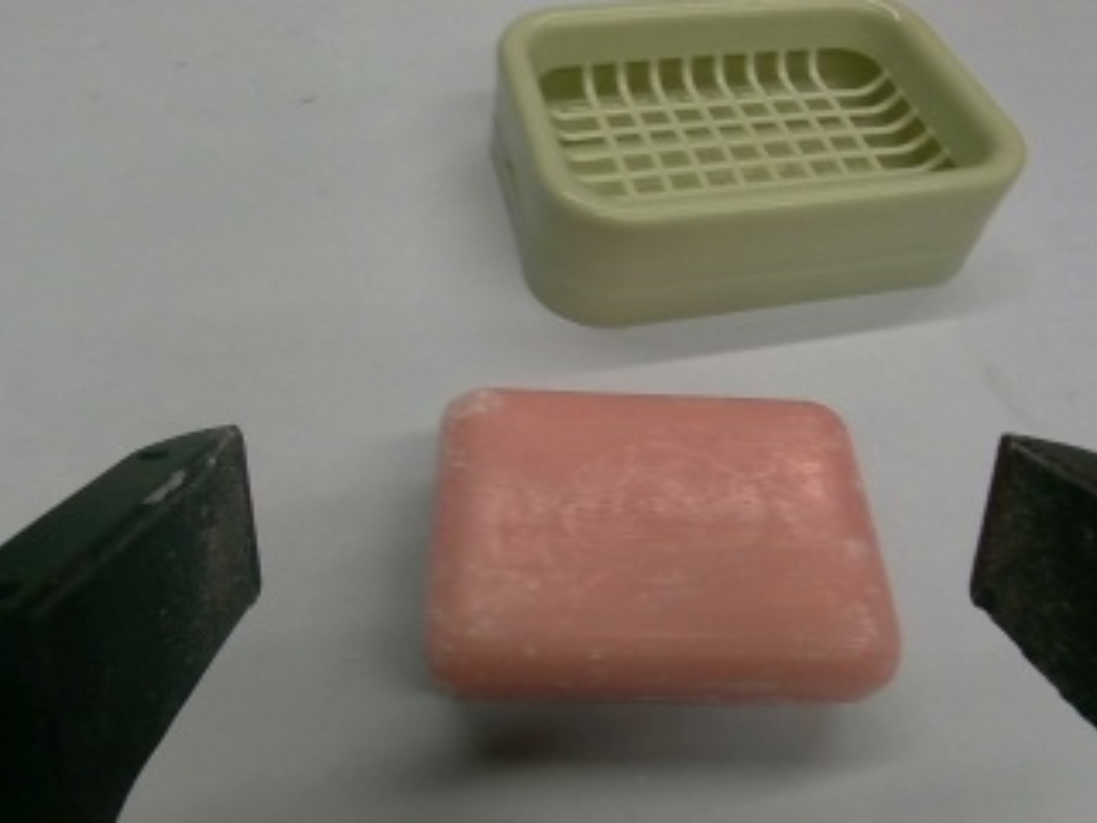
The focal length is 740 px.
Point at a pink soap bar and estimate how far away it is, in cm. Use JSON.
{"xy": [656, 557], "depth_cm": 11.6}
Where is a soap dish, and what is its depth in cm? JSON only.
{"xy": [759, 152], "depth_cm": 19.6}
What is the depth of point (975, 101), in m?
0.187
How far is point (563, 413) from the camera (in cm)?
13.0
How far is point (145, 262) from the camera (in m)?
0.185
